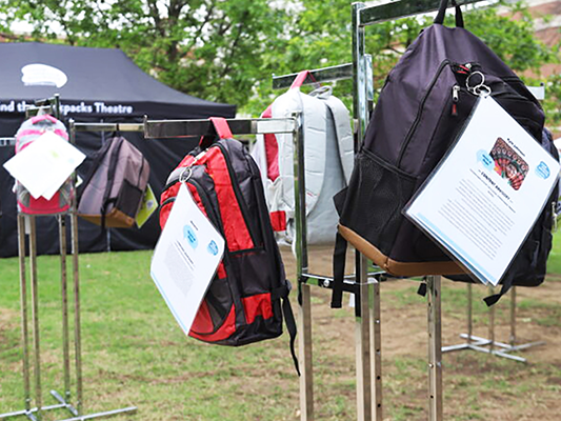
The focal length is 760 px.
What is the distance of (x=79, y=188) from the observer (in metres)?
6.44

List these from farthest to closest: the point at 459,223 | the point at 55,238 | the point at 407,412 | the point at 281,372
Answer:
1. the point at 55,238
2. the point at 281,372
3. the point at 407,412
4. the point at 459,223

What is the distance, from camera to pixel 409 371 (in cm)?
561

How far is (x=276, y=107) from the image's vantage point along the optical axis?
10.7ft

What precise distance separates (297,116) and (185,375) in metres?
3.49

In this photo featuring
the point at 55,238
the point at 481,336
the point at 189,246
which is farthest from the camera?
the point at 55,238

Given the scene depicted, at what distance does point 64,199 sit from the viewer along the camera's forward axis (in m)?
4.47

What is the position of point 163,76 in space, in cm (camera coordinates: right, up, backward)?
(-254, 292, -1646)

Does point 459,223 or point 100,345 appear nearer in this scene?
point 459,223

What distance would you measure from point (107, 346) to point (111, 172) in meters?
1.89

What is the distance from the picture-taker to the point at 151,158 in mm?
12702

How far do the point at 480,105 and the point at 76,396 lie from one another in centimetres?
399

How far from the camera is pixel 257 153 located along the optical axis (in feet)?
12.0

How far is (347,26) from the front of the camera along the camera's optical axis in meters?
9.19

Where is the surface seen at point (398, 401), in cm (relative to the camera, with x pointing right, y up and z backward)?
(77, -124, -493)

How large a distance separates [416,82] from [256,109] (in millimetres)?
8785

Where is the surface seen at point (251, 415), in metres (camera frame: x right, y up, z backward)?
(-0.18, -1.27, -4.69)

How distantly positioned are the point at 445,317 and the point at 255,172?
5441 millimetres

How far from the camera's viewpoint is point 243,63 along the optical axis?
52.4 feet

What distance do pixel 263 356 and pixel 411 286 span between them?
391 centimetres

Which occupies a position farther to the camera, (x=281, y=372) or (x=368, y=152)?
(x=281, y=372)

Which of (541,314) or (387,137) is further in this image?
(541,314)

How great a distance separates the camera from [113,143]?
5.35 meters
